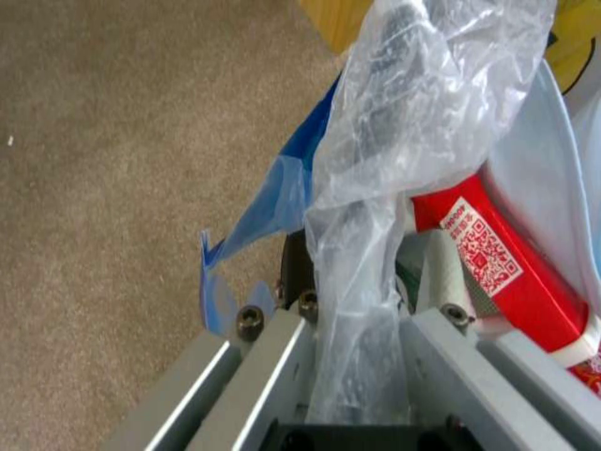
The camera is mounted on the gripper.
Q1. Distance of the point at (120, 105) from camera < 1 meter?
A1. yes

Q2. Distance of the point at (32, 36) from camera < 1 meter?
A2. yes

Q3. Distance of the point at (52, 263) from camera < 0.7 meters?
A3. yes

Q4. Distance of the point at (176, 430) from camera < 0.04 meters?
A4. no

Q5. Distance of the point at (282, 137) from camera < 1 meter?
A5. yes

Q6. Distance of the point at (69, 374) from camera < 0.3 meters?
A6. no

